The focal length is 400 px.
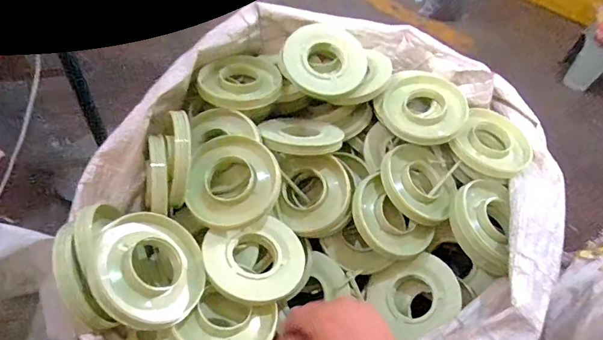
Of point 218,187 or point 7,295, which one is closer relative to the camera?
point 218,187

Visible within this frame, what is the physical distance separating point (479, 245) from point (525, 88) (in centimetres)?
218.9

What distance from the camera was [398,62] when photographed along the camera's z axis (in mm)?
734

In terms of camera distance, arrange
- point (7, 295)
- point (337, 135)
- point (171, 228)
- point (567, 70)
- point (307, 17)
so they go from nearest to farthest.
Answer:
1. point (171, 228)
2. point (337, 135)
3. point (307, 17)
4. point (7, 295)
5. point (567, 70)

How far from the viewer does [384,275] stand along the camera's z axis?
1.952 feet

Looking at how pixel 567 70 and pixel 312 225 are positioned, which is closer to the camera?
pixel 312 225

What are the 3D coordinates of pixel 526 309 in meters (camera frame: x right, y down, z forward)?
(0.257, 0.159, 0.454)

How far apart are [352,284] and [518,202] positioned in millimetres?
263

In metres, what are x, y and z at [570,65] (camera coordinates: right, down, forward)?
(1.375, -0.534, 2.034)

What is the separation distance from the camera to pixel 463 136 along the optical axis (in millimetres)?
637

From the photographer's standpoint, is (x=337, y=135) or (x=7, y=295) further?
(x=7, y=295)

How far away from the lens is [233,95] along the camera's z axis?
622mm

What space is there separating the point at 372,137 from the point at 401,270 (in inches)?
8.68

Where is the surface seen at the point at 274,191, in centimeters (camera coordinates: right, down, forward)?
(-3.6, 2.9, 53.9)

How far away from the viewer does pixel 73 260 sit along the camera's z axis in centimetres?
41.4

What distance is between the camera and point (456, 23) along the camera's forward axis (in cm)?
237.0

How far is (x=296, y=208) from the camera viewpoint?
0.59 meters

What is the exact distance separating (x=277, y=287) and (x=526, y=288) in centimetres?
29.8

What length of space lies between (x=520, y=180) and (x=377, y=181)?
0.22 m

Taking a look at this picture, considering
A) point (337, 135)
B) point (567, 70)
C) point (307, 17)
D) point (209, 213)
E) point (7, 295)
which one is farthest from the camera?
point (567, 70)

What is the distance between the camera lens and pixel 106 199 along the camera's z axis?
20.47 inches

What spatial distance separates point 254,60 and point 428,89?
291 millimetres

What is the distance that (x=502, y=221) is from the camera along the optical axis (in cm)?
59.9
